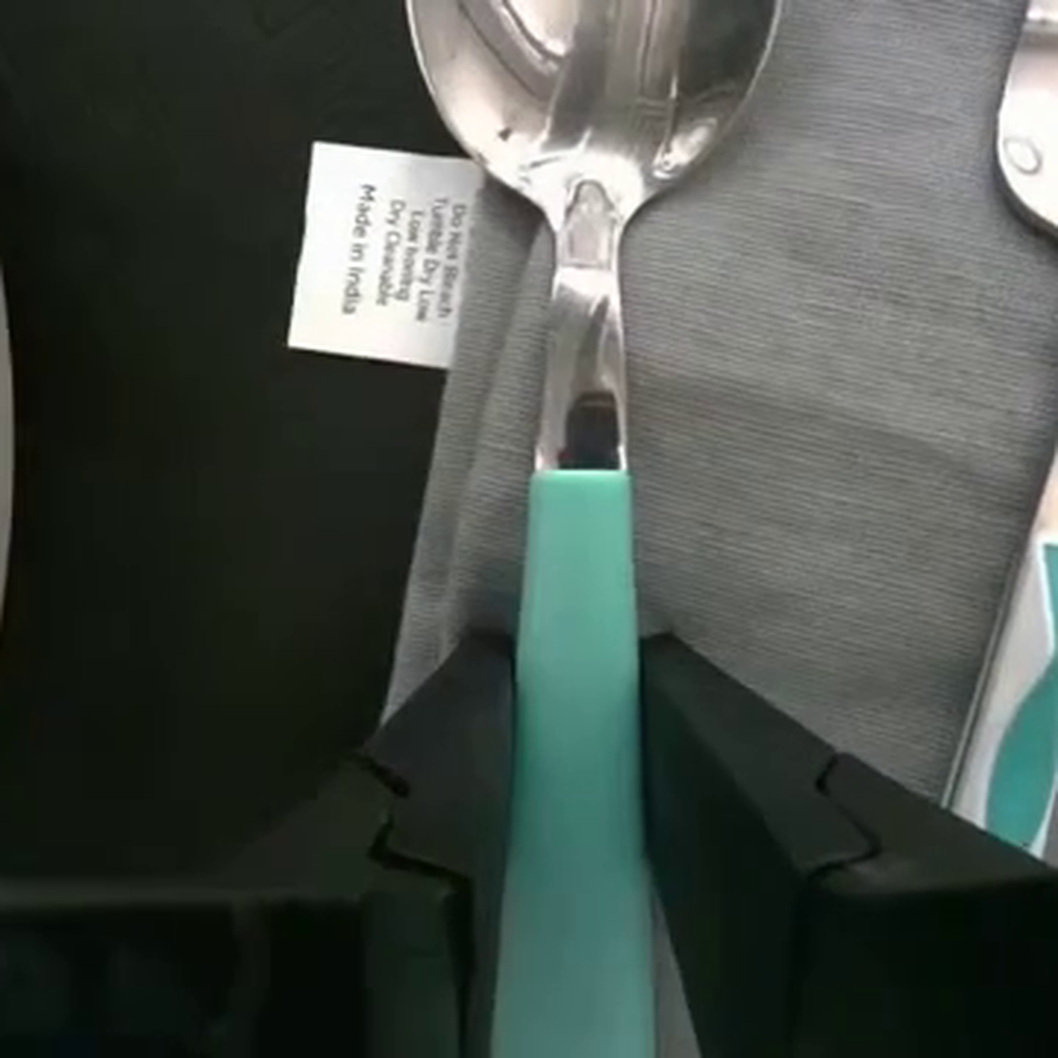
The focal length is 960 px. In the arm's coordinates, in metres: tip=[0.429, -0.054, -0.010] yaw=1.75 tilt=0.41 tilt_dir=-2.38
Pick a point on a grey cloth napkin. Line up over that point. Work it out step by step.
Grey cloth napkin: pixel (830, 442)
Spot straight below the gripper: (591, 686)
Gap right in the picture ~ 0.025 m
Gap up in the picture ~ 0.027 m
Picture right, in the arm's axes = (cos(yaw), sin(yaw)) = (cos(1.75), sin(1.75)) = (-0.178, 0.984)
Picture up, in the arm's axes = (-sin(yaw), cos(yaw)) = (-0.984, -0.178)
Move = gap right * picture right + gap up * picture up = 0.025 * (-0.178, 0.984) + 0.027 * (-0.984, -0.178) = (-0.031, 0.020) m
Target = tip + move = (0.429, -0.054) + (-0.031, 0.020) = (0.398, -0.034) m
Distance to move = sqrt((-0.031)**2 + 0.020**2) = 0.037 m
Already lined up (within 0.02 m)? 0.037 >= 0.02, so no
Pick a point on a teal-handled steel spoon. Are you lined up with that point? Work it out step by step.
Teal-handled steel spoon: pixel (577, 530)
Spot straight below the gripper: (591, 686)
Gap right in the picture ~ 0.000 m
Gap up in the picture ~ 0.018 m
Picture right, in the arm's axes = (cos(yaw), sin(yaw)) = (cos(1.75), sin(1.75)) = (-0.178, 0.984)
Picture up, in the arm's axes = (-sin(yaw), cos(yaw)) = (-0.984, -0.178)
Move = gap right * picture right + gap up * picture up = 0.000 * (-0.178, 0.984) + 0.018 * (-0.984, -0.178) = (-0.018, -0.003) m
Target = tip + move = (0.429, -0.054) + (-0.018, -0.003) = (0.411, -0.057) m
Distance to move = sqrt((-0.018)**2 + (-0.003)**2) = 0.018 m
Lined up (within 0.02 m)? 0.018 < 0.02, so yes
